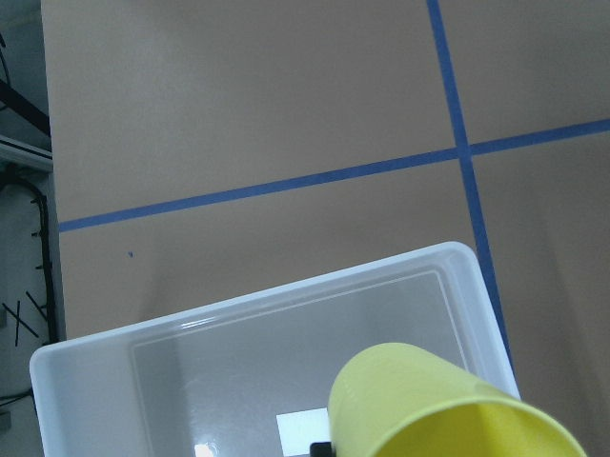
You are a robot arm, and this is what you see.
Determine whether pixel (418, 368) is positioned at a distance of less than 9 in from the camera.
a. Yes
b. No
a
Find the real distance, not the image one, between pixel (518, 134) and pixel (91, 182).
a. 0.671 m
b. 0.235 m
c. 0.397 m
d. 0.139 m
c
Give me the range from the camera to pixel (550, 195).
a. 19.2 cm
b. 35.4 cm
b
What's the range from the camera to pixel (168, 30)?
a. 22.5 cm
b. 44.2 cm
b
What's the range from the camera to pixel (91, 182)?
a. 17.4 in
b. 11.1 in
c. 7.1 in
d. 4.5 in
a
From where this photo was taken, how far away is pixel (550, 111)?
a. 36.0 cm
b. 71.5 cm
a
